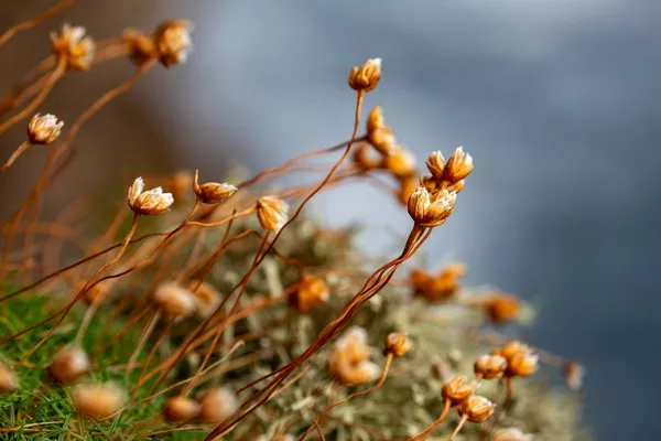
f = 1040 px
Next: overall length of the seed pod @ (97,399). Report lengths in inches. Return JSON.

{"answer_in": 0.6}

What's the depth of the seed pod @ (97,399) in this frame in inches? Return JSON.

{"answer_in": 11.1}

